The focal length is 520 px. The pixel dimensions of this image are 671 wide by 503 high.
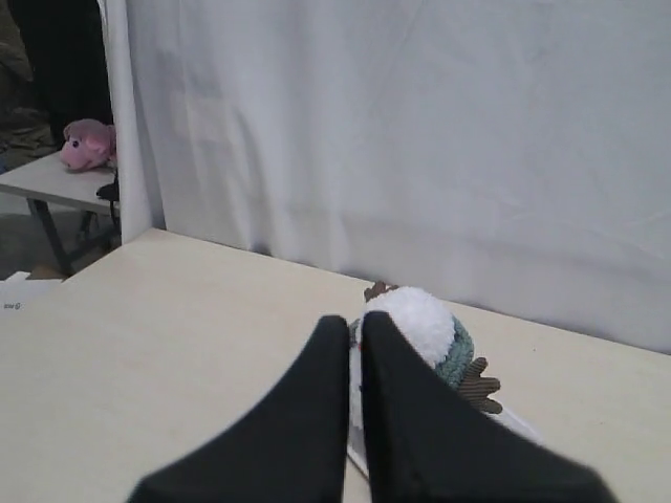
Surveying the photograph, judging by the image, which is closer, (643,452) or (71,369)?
(643,452)

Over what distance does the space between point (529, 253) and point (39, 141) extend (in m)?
2.569

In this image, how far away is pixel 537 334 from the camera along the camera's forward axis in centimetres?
75.7

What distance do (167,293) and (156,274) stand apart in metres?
0.069

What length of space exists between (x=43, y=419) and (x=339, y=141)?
21.38 inches

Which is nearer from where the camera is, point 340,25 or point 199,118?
point 340,25

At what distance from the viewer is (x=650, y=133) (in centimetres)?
61.0

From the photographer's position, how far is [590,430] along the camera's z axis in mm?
611

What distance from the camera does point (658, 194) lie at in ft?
2.082

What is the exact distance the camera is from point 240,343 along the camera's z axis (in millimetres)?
758

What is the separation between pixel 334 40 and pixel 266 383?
1.570ft

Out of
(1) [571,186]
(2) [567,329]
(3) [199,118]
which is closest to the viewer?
(1) [571,186]

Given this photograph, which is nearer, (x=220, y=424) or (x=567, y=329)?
(x=220, y=424)

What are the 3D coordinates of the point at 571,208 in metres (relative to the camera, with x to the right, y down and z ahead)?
(0.313, -0.030, 0.686)

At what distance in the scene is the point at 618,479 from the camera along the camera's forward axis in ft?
1.816

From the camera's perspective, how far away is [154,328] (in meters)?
0.795

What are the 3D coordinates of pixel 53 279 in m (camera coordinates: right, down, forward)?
(-0.763, 0.131, 1.419)

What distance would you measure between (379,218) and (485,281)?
190 millimetres

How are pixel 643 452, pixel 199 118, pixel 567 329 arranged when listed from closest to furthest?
pixel 643 452 < pixel 567 329 < pixel 199 118

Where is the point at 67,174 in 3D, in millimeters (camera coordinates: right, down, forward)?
(-706, -150, 1379)

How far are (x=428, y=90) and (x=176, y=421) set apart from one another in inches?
21.06

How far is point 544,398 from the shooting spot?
0.654 m

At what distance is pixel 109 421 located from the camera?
0.640m
